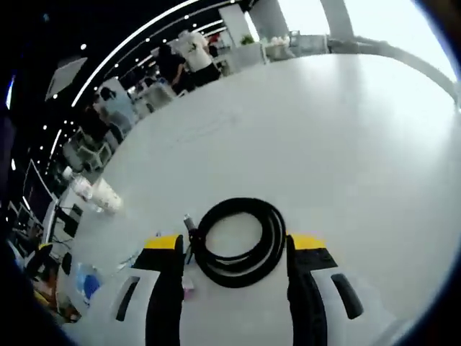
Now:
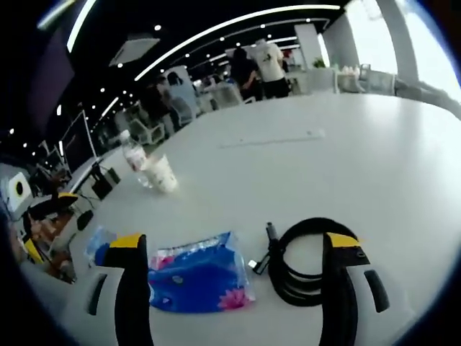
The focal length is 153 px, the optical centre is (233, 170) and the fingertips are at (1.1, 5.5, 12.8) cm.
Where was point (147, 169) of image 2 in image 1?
[93, 197]
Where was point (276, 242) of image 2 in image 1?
[194, 232]
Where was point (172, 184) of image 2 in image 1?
[117, 202]
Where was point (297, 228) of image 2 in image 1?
[212, 213]
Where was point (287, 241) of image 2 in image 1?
[208, 228]
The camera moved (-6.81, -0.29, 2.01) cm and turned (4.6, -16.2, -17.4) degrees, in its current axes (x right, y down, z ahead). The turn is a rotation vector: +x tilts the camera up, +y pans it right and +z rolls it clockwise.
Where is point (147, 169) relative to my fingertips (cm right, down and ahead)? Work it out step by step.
Match in image 1: (93, 197)
Lens distortion: too large to triangulate
Estimated depth: about 29.5 cm
Right of the camera: about -18.7 cm
Down from the camera: about -0.1 cm
Offset = (right, down, depth) - fingertips = (-18.7, -0.1, 29.5) - (1.1, 5.5, 12.8) = (-19.8, -5.6, 16.7) cm
Is that point where the fingertips would close? no
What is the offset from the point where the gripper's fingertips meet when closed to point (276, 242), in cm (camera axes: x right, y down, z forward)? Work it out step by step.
Match in image 1: (194, 232)
Lens distortion: too large to triangulate
Estimated depth: about 15.0 cm
Right of the camera: about 4.7 cm
Down from the camera: about 8.0 cm
Offset = (right, down, depth) - fingertips = (4.7, 8.0, 15.0) - (1.1, 5.5, 12.8) = (3.6, 2.5, 2.2) cm
Is that point where the fingertips would close? no
